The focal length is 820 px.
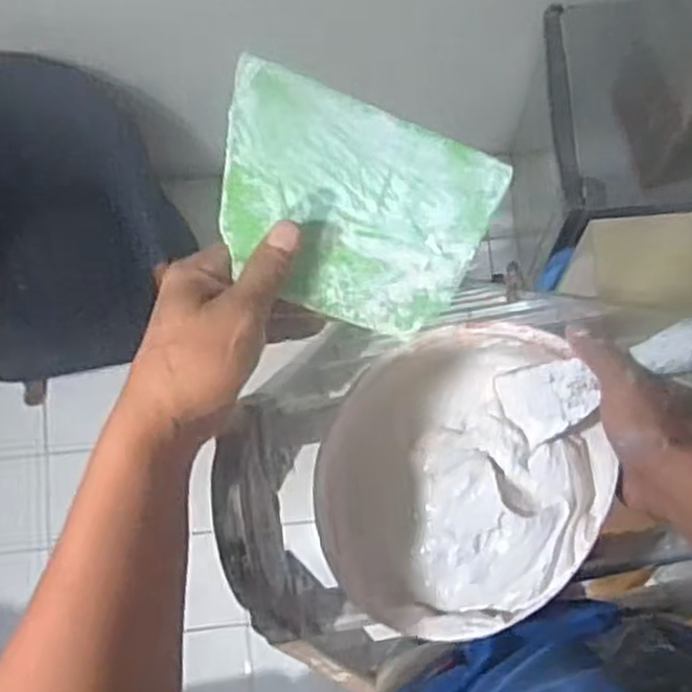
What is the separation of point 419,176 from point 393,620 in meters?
0.285

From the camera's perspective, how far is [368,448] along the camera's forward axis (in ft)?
1.866

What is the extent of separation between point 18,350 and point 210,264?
223.2 cm

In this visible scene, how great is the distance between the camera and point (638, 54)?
1689 mm

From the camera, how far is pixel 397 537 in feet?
1.828

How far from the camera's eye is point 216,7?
2580 millimetres

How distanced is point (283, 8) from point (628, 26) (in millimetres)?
1139

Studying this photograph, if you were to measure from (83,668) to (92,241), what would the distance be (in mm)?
2248

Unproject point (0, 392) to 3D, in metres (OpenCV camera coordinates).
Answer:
(-1.020, 0.153, 2.691)

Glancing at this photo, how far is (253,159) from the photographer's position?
485 mm

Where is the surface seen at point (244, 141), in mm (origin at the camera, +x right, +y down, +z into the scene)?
(-53, -114, 485)

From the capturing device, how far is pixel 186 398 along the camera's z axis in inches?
17.03

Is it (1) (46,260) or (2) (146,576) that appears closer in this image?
(2) (146,576)

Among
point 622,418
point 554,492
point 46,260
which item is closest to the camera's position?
point 622,418

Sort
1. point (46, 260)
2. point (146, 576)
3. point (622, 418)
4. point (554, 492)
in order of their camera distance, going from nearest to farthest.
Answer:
point (146, 576) < point (622, 418) < point (554, 492) < point (46, 260)

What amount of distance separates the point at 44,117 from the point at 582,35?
141.5 centimetres

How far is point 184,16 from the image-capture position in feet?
8.665

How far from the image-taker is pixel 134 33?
107.38 inches

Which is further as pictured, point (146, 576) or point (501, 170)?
point (501, 170)

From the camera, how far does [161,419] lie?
1.411 feet

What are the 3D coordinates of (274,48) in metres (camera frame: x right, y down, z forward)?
(-0.188, -0.878, 2.569)

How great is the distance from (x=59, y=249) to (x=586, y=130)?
1505 millimetres

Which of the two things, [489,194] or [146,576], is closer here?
[146,576]
